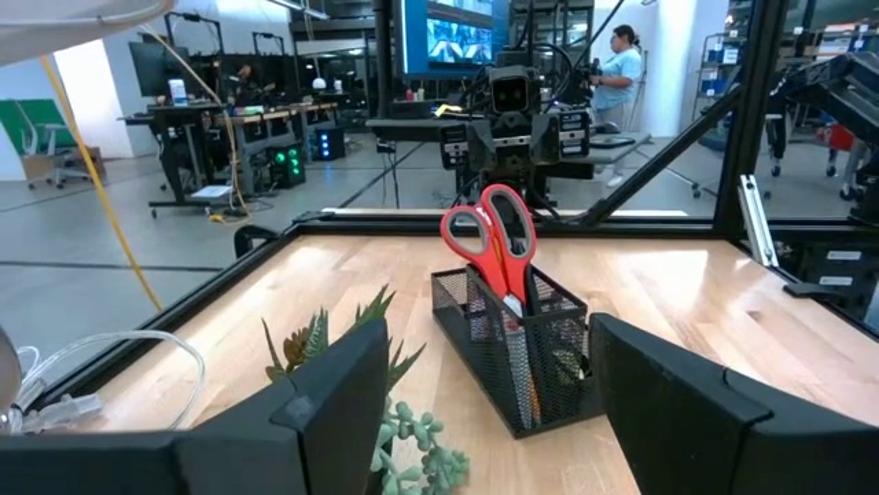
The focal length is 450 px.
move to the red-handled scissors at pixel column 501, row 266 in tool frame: right 1.4 inches, then down 2.9 inches, then forward 8.9 inches
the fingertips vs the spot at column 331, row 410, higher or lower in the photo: higher
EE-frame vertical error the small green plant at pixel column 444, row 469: down 6.4 inches
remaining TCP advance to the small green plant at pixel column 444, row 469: 4.5 inches
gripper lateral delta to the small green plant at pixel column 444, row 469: left 0.4 inches
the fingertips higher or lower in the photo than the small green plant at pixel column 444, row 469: higher
